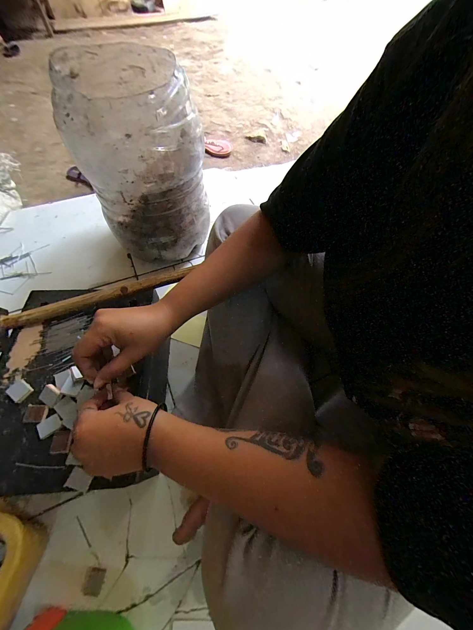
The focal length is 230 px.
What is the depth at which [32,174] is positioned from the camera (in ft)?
3.078

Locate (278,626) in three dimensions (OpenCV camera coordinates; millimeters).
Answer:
(32, 238, 175)

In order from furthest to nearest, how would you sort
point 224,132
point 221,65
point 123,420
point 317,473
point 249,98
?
point 221,65 > point 249,98 > point 224,132 > point 123,420 > point 317,473

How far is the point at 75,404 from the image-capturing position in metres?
0.287

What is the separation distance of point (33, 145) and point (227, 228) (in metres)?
1.308

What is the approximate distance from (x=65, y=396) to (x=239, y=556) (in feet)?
0.865

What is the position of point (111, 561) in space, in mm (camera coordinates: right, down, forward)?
(-177, 350, 324)

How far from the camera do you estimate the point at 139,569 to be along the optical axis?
323 millimetres

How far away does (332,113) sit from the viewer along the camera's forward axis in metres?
1.239

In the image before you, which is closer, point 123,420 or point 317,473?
point 317,473

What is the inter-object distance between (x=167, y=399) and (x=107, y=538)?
203 mm

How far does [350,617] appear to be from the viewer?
17.6 centimetres

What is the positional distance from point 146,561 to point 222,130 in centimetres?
146.4

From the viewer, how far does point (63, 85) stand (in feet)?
1.028

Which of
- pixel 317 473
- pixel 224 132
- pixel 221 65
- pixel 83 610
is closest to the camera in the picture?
pixel 317 473

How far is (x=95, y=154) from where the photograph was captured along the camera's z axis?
1.141 ft

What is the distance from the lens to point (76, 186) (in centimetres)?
92.3

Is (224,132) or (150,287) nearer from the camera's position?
(150,287)

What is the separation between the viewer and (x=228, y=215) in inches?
15.61

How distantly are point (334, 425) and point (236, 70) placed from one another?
2.329m

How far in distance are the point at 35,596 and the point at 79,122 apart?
64.0cm

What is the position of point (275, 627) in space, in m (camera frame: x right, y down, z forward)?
(0.030, 0.239, 0.175)
